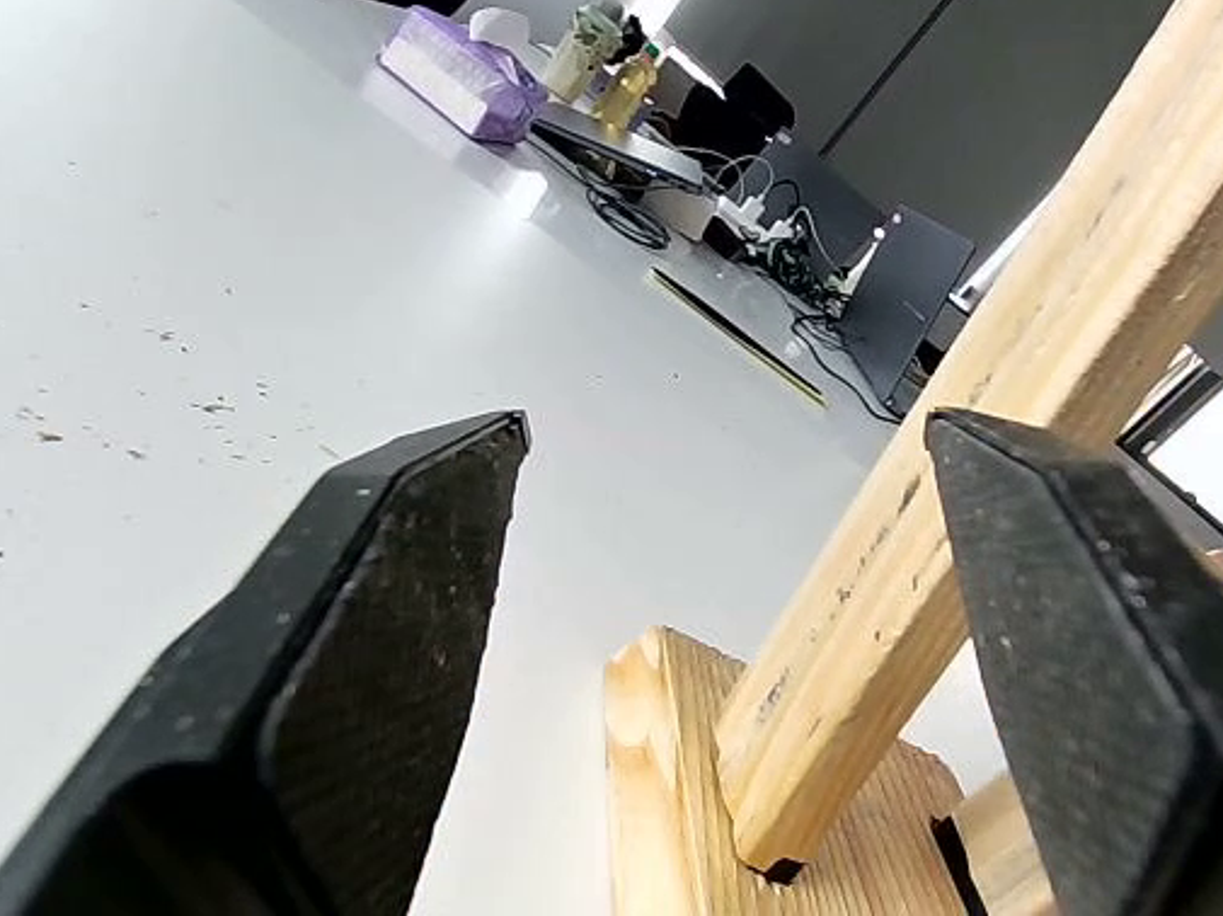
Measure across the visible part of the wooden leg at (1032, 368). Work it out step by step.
Actual size ≈ 3.8 cm
Edge pixels: (969, 326), (1120, 427)
Size in the image = √((1120 - 969)² + (427 - 326)²) = 182 px
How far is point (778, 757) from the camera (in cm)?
16.9
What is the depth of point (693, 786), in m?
0.173
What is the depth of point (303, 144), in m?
0.370
